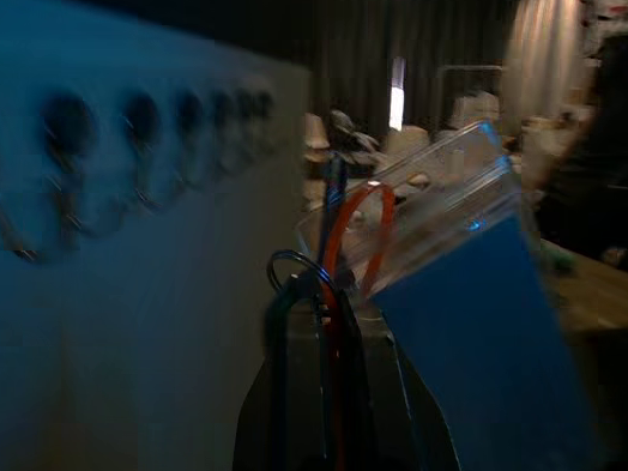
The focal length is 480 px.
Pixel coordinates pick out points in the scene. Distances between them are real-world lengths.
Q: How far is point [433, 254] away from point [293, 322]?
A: 6 centimetres.
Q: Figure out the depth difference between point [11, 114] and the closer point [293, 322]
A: 5 centimetres.
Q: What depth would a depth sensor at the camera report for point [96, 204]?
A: 18 centimetres.
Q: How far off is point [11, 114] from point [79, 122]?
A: 3 centimetres.
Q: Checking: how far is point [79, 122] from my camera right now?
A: 17 centimetres.
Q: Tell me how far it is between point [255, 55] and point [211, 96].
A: 9 centimetres.
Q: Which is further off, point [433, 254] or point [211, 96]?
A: Point [211, 96].
